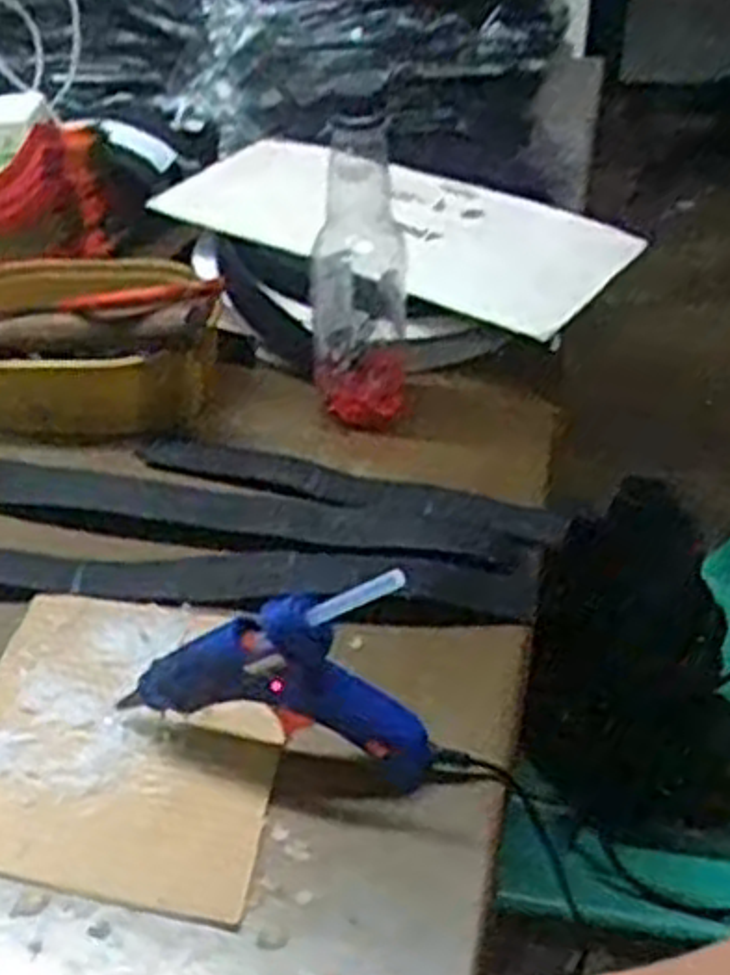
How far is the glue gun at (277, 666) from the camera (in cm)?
52.1
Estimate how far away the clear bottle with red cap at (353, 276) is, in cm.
71.7
